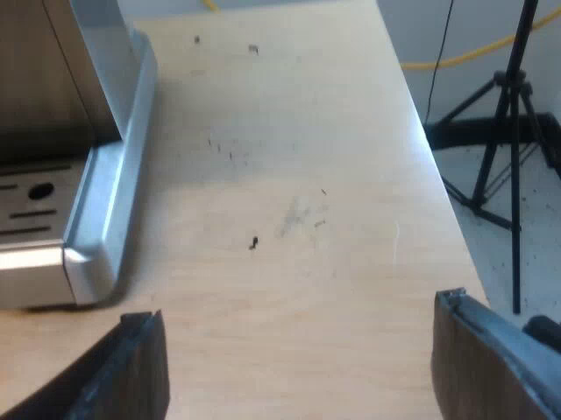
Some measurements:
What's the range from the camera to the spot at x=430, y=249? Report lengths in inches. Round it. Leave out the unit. 16
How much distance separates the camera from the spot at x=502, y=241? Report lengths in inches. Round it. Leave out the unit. 56
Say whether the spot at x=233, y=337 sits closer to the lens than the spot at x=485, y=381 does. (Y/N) N
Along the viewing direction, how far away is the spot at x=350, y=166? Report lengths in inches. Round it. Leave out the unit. 19
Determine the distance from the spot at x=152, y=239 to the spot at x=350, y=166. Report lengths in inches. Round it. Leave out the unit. 7
